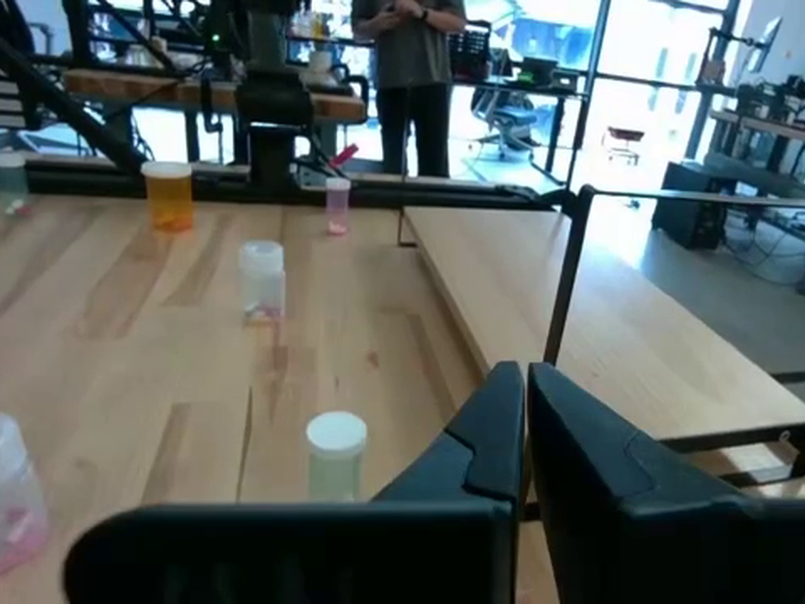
Judging by the image, how wide do you think the white cap at (336, 428) is?
=> 26 mm
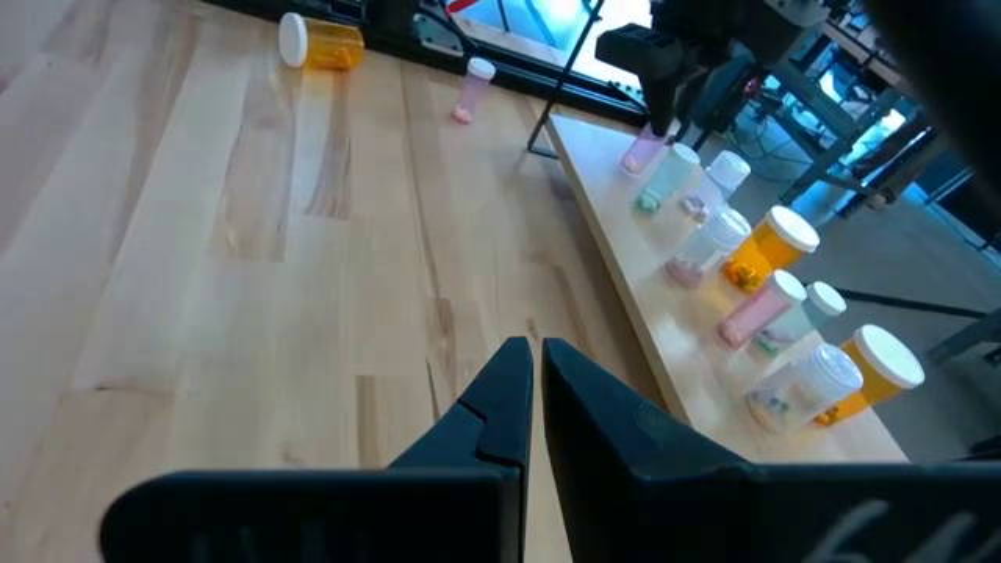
Judging by the image, how wide do you think the bottle at (717, 236) is?
=> 31 mm
